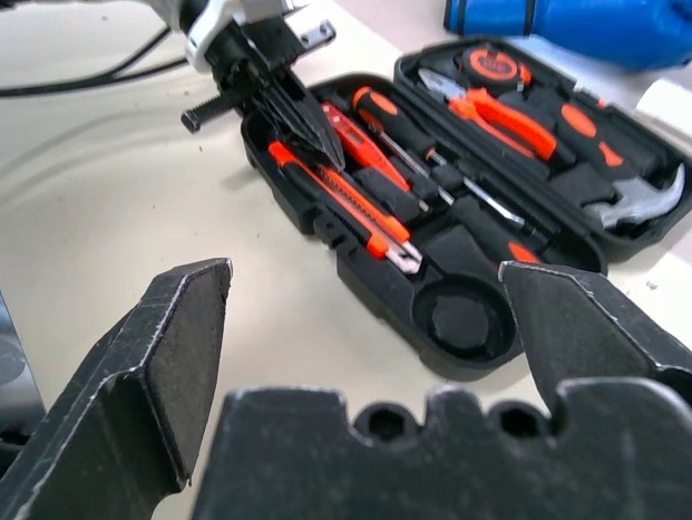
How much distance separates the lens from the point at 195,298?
79 mm

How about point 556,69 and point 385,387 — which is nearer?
point 385,387

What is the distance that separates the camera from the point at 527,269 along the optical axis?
9.3 cm

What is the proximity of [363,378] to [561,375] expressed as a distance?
160 mm

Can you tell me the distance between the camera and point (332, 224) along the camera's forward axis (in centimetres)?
27.1

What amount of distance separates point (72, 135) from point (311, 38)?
19.3 cm

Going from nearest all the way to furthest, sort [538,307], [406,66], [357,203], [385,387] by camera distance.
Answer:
[538,307], [385,387], [357,203], [406,66]

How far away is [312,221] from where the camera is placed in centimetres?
28.3

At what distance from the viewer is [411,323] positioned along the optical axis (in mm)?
234

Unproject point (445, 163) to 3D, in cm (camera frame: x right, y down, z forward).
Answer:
(7.0, -6.8, 31.4)

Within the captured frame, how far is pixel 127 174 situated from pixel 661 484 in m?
0.334

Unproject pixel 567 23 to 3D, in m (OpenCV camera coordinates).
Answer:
(0.195, -0.207, 0.388)

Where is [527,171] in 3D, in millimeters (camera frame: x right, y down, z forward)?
(122, -60, 298)

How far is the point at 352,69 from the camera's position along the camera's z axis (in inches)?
15.64

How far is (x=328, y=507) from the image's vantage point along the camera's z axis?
4.0 centimetres

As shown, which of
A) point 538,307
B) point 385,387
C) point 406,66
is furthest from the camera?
point 406,66

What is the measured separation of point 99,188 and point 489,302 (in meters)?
0.265

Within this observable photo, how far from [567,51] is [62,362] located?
47.5 centimetres

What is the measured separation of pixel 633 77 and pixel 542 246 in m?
0.247

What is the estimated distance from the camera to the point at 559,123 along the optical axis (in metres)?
0.344

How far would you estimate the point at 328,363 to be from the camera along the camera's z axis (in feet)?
0.774

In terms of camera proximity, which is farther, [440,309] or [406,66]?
[406,66]

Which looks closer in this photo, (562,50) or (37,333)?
(37,333)
